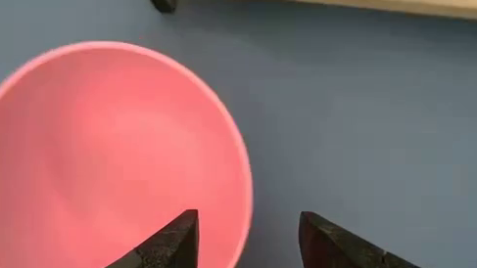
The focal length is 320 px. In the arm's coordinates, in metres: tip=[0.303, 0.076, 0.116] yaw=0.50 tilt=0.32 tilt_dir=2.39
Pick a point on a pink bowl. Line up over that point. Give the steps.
Pink bowl: at (105, 150)
Where the gripper would land: (250, 198)
Offset right in the picture ≈ -0.103 m
Offset up in the picture ≈ 0.026 m
Picture right, in the arm's axes = (cos(yaw), sin(yaw)) = (cos(0.50), sin(0.50)) = (0.878, 0.479)
Picture up, in the arm's axes = (-sin(yaw), cos(yaw)) = (-0.479, 0.878)
Move = offset right * picture right + offset up * picture up = -0.103 * (0.878, 0.479) + 0.026 * (-0.479, 0.878) = (-0.103, -0.027) m
Goal = tip + move = (0.303, 0.076) + (-0.103, -0.027) = (0.200, 0.049) m
Length of the move = sqrt((-0.103)^2 + (-0.027)^2) = 0.106 m
Lined up already (within 0.02 m)? 0.106 >= 0.02, so no
